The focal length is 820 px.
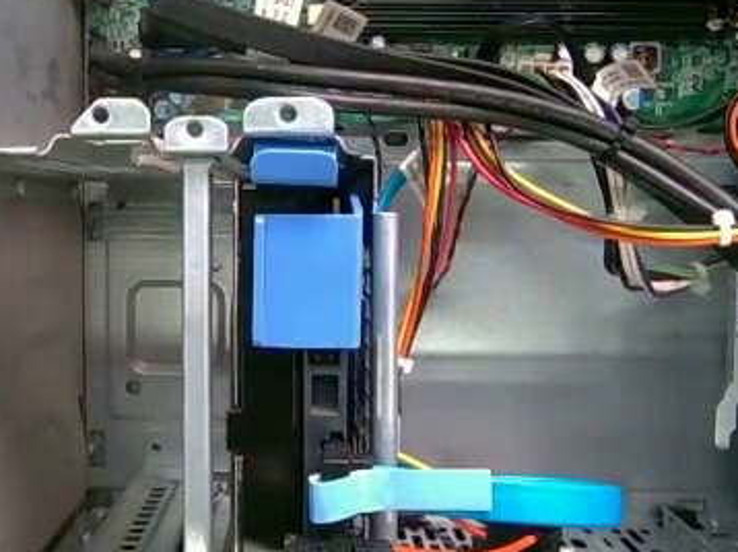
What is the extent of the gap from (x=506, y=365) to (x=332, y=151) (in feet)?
0.615

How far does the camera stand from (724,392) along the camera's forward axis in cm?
27.0

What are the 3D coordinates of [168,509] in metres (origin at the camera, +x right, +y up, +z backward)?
(-0.068, -0.079, -0.272)

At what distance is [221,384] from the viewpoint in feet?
0.530

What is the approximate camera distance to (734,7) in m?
0.290

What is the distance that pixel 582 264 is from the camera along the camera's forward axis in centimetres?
32.4

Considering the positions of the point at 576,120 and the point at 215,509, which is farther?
the point at 576,120

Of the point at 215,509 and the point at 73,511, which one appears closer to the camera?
the point at 215,509

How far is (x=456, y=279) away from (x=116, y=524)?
15.2 centimetres

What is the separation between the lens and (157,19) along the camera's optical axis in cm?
23.3

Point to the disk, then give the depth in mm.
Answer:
(306, 281), 157 mm

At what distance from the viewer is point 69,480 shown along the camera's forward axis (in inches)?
10.50

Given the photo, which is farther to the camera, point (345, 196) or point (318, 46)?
point (318, 46)

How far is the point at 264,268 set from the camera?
0.511 ft

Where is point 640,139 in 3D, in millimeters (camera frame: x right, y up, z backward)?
(77, 39, -240)

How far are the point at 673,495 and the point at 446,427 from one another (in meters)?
0.092

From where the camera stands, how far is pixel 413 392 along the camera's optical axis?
0.321 meters

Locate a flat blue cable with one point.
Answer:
(466, 501)

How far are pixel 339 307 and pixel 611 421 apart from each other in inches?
8.01
